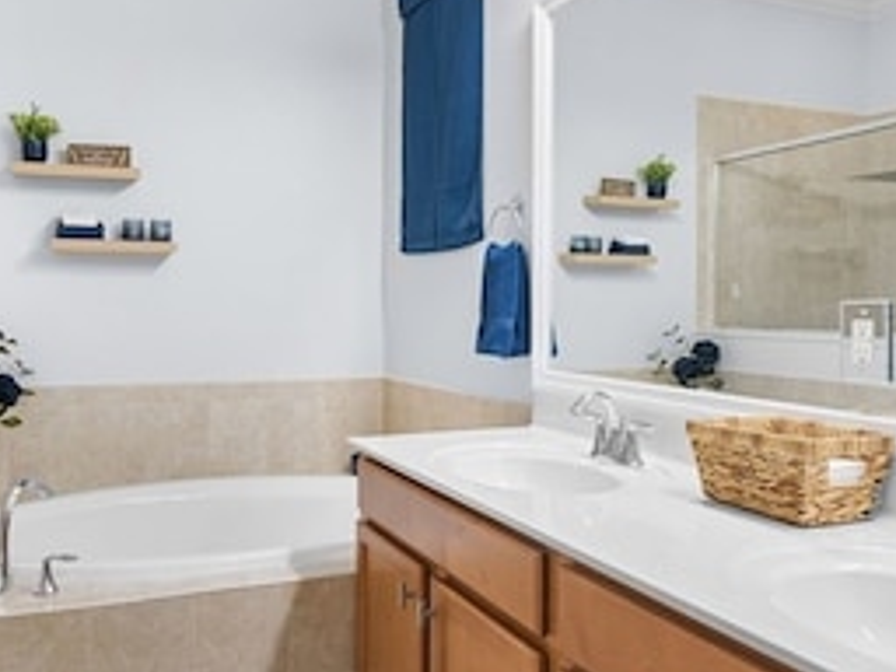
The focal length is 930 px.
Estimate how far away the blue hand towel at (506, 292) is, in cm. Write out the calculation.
Edges: (503, 240), (503, 359)
Physical size: about 30.0 cm
Apparent size = 359 - 240 = 119 px
Depth = focal length * physical size / apparent size = 930 * 30.0 / 119 = 234.5 cm
